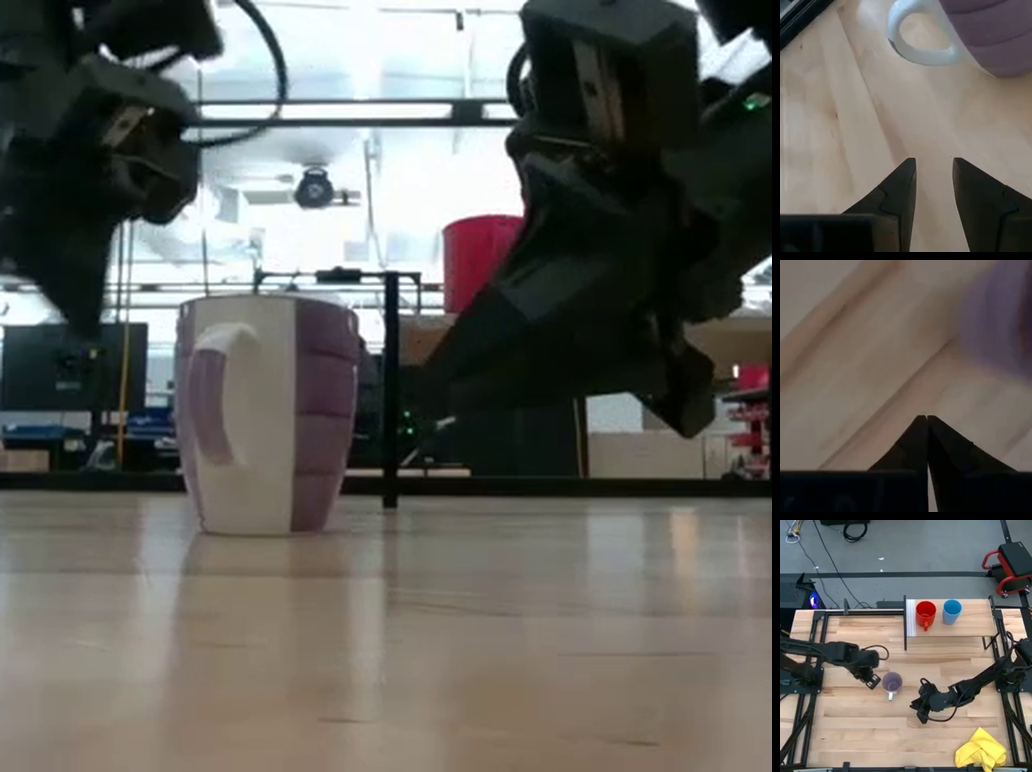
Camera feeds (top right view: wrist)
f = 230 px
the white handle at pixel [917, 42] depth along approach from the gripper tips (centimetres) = 17.1
